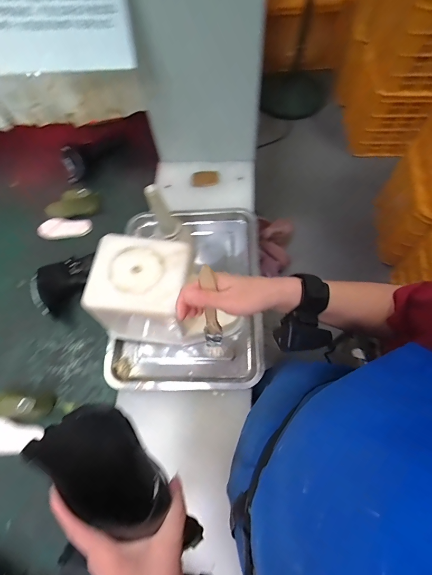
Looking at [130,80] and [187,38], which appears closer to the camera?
[187,38]

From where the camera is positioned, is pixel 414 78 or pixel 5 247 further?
pixel 414 78

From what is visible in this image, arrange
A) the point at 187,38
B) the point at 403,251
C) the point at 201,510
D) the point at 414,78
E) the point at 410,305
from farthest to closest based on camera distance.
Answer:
the point at 414,78 > the point at 403,251 > the point at 187,38 > the point at 201,510 > the point at 410,305

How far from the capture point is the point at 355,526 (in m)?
0.183

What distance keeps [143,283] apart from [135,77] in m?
0.485

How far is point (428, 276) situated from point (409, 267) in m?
0.139

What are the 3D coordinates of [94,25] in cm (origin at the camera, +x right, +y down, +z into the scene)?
(-19.0, -41.2, 47.6)

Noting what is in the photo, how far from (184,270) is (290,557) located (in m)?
0.355

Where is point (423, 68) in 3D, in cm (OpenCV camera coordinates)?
(118.2, -125.1, 173.2)

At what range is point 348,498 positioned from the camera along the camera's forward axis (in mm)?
192

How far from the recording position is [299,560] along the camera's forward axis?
0.196m

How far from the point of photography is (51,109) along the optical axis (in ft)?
2.293

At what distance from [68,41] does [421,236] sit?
140.1 centimetres

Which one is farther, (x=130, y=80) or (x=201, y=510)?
(x=130, y=80)

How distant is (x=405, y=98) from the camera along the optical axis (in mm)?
1772

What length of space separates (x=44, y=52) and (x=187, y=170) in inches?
13.65

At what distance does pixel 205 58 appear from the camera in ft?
1.814

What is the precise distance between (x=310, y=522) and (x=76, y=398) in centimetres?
53.5

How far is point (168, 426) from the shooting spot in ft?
1.735

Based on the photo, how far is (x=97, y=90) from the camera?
26.76 inches

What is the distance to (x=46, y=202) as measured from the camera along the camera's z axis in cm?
87.8

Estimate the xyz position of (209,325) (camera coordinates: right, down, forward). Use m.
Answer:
(-0.007, 0.047, 0.375)

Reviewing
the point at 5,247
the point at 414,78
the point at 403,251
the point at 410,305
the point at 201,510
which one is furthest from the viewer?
the point at 414,78
